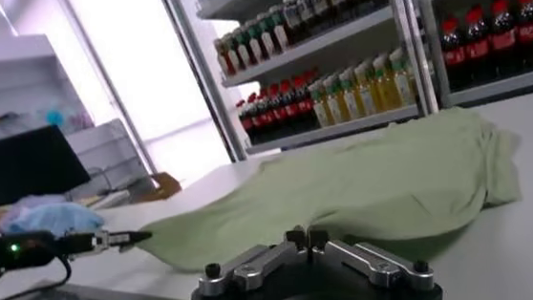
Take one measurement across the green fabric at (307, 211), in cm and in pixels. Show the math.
Physical span ≈ 55.8 cm
Edge pixels: (155, 255), (512, 152)
Span in the image = sqrt((512 - 155)^2 + (255 - 152)^2) = 372 px
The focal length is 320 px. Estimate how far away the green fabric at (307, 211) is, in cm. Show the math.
Depth = focal length * physical span / span in the image = 320 * 55.8 / 372 = 48.0 cm
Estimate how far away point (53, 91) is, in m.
3.122
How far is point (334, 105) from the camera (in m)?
1.339
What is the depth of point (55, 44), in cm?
312.2
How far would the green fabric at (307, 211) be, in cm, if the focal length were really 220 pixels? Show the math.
Depth = focal length * physical span / span in the image = 220 * 55.8 / 372 = 33.0 cm
